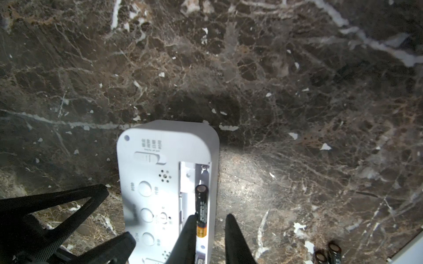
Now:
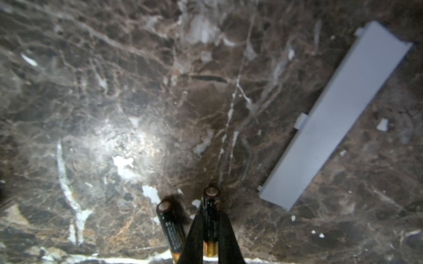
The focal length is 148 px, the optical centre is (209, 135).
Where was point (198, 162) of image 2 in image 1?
[347, 235]
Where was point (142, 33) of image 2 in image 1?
[334, 171]
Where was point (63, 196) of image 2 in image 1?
[256, 237]
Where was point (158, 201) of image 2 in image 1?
[312, 252]
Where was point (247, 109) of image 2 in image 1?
[389, 212]
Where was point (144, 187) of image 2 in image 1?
[306, 241]
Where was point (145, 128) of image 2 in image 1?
[319, 211]
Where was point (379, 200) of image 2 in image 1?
out of view
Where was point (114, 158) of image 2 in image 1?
[295, 223]
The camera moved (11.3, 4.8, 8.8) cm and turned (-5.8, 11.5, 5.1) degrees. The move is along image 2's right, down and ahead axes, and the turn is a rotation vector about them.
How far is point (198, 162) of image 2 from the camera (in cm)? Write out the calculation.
Match in image 1: (347, 235)
Lens distortion: small, but non-square pixels can throw off triangulation
Estimated depth ≈ 8.5 cm
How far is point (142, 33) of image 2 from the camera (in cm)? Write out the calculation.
Match in image 1: (334, 171)
Lens distortion: small, but non-square pixels can throw off triangulation
Estimated depth ≈ 6.5 cm
